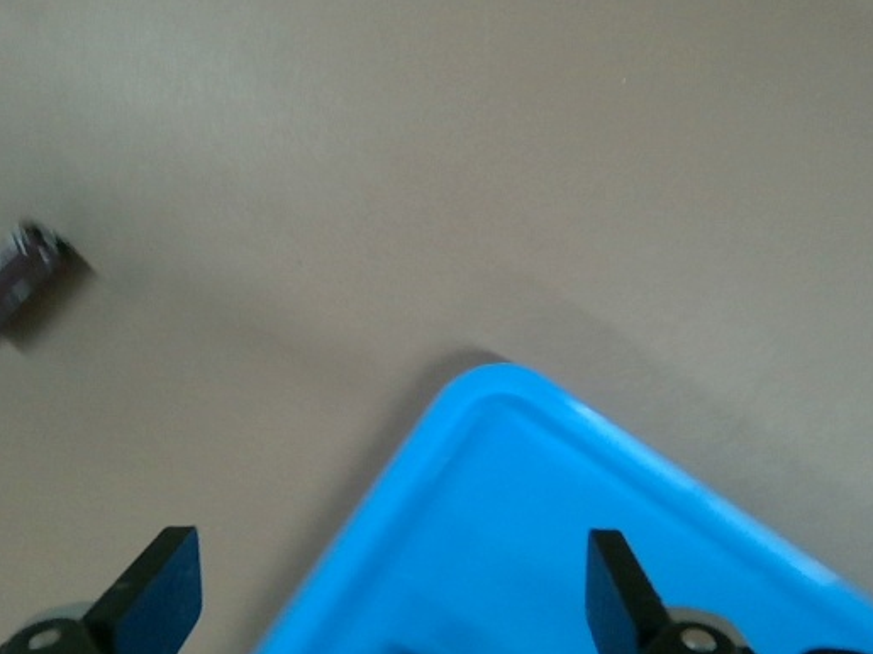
Query: Needed: the hand-frame displacement taking the fingertips to the dark capacitor. Reply in plain English.
Result: Estimate: 20.4 cm to the left, 6.5 cm up and 16.9 cm forward.
